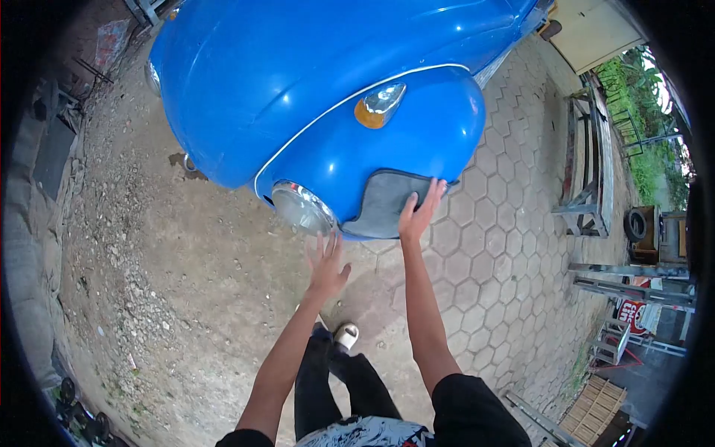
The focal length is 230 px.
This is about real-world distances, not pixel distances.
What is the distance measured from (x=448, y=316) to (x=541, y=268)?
943mm

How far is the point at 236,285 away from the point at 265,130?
3.035 feet

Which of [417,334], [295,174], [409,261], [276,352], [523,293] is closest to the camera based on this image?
[276,352]

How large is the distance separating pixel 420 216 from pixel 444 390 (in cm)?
37.9

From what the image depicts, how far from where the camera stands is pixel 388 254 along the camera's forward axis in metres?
1.196

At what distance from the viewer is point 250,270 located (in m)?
1.127

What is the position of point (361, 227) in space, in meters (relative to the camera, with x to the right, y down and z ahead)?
(0.017, -0.014, 0.627)

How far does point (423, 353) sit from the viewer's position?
0.390 metres

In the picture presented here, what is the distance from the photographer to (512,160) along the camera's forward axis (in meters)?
1.325

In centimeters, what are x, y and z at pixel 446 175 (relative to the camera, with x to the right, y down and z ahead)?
(23.6, -14.7, 54.9)

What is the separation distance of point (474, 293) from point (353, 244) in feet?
2.737

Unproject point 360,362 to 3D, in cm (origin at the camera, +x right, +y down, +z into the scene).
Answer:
(2.1, 50.1, 77.9)

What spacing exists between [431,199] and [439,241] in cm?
78.1

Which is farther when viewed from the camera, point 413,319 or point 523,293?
point 523,293

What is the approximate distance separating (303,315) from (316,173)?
0.370 metres

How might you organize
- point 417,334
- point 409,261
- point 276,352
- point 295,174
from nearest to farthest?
point 276,352 < point 417,334 < point 409,261 < point 295,174

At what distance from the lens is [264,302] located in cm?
114.0

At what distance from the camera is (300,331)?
0.421 metres

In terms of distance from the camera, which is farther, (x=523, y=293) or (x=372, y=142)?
(x=523, y=293)

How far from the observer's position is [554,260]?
139.1 cm

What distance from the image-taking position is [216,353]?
3.470ft

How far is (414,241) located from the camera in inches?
20.69

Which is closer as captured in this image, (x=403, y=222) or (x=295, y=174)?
(x=403, y=222)
